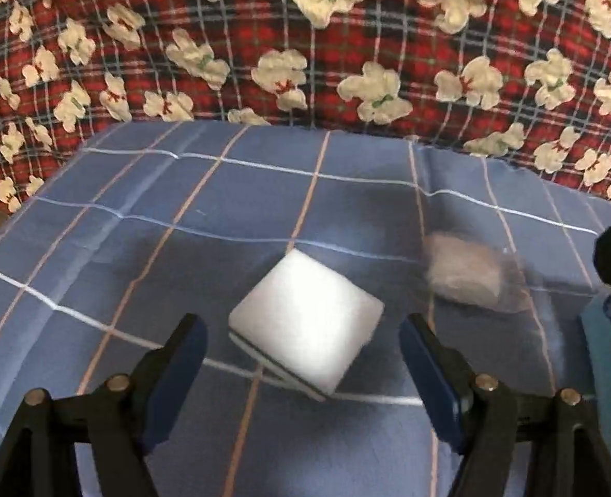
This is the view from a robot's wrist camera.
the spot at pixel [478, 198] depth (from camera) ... 26.4cm.
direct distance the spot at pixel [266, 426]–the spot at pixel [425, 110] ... 31.0cm.
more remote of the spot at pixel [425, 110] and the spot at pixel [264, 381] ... The spot at pixel [425, 110].
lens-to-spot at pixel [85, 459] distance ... 9.9cm.
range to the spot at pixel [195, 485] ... 10.3cm.
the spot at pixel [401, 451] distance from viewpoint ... 12.0cm.
